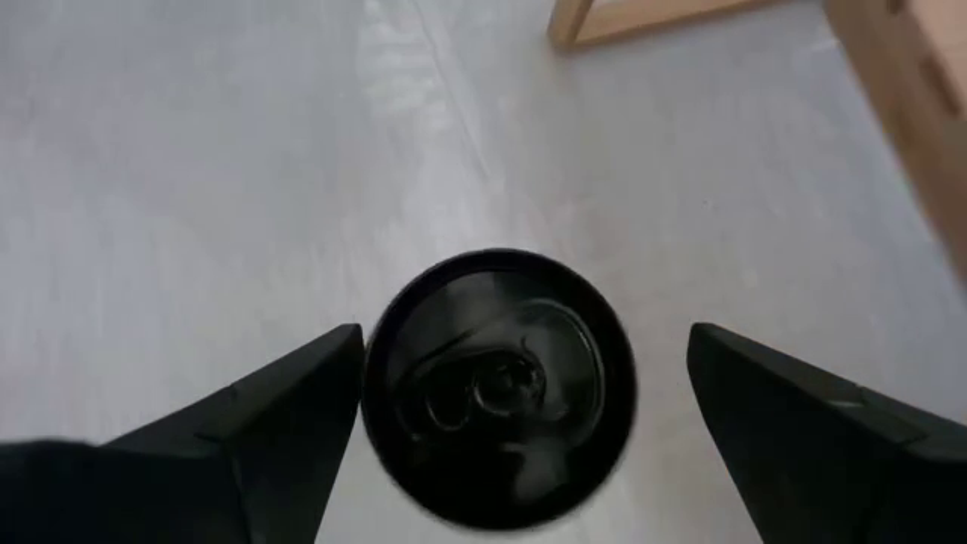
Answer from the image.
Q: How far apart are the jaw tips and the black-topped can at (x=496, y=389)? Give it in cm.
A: 1.1 cm
